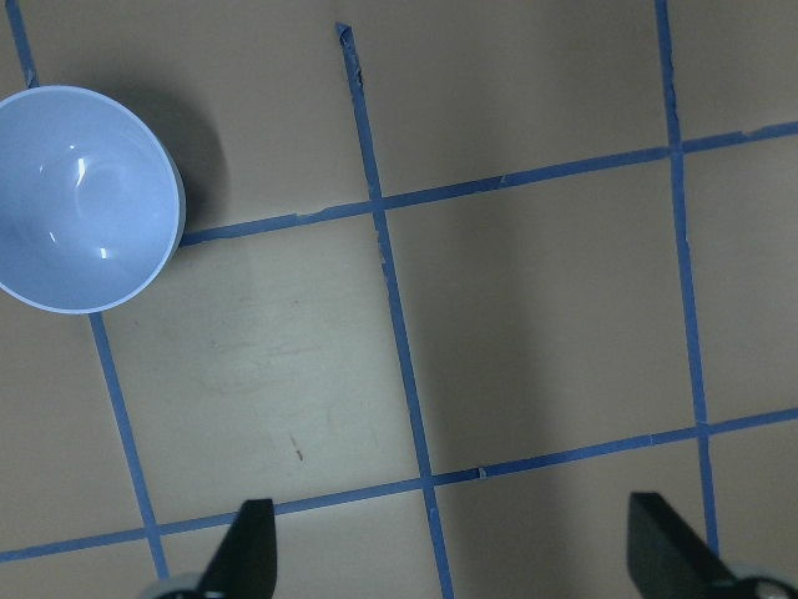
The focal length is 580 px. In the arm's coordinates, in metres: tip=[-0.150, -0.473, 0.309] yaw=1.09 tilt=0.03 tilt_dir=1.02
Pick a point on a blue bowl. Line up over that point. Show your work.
Blue bowl: pixel (87, 200)
Spot straight below the gripper: (408, 327)
Offset right in the picture ≈ -0.244 m
Offset up in the picture ≈ 0.109 m
Picture right, in the arm's axes = (cos(yaw), sin(yaw)) = (cos(1.09), sin(1.09)) = (0.462, 0.887)
Picture up, in the arm's axes = (-sin(yaw), cos(yaw)) = (-0.887, 0.462)
Move = offset right × picture right + offset up × picture up = -0.244 × (0.462, 0.887) + 0.109 × (-0.887, 0.462) = (-0.209, -0.166) m
Goal = tip + move = (-0.150, -0.473) + (-0.209, -0.166) = (-0.359, -0.639) m
Distance to move = √((-0.209)² + (-0.166)²) = 0.267 m
Lined up to begin with (within 0.02 m)? 0.267 ≥ 0.02, so no
